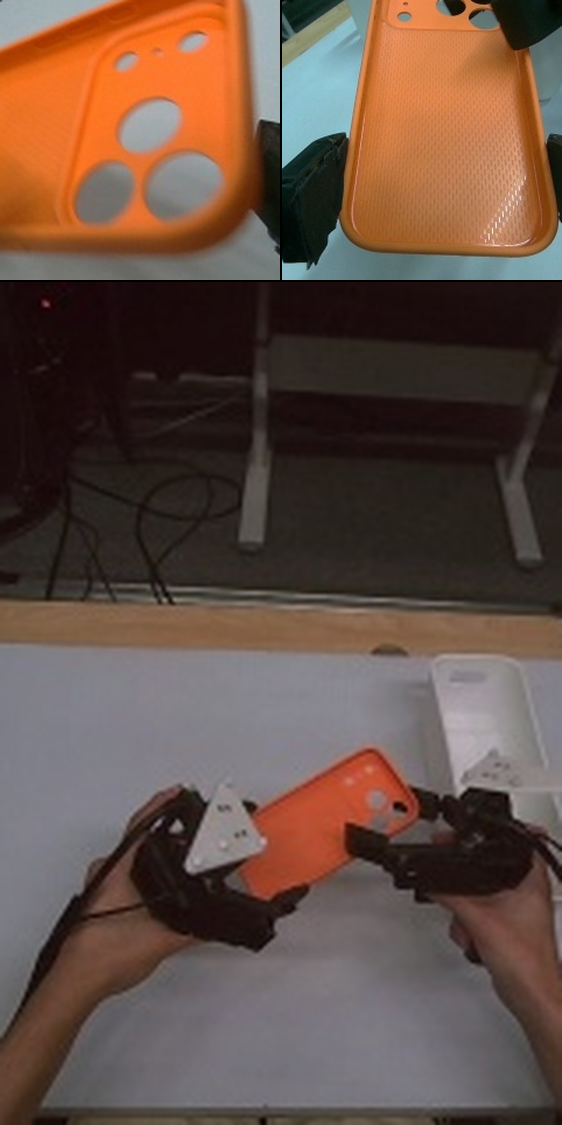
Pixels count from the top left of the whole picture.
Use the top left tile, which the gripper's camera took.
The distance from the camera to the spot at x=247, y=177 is 75 mm.
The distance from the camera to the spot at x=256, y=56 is 325 mm.
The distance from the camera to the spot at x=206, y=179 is 255 mm.
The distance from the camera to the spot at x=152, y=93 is 106 mm.
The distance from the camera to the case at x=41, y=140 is 121 mm.
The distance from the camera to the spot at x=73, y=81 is 124 mm.
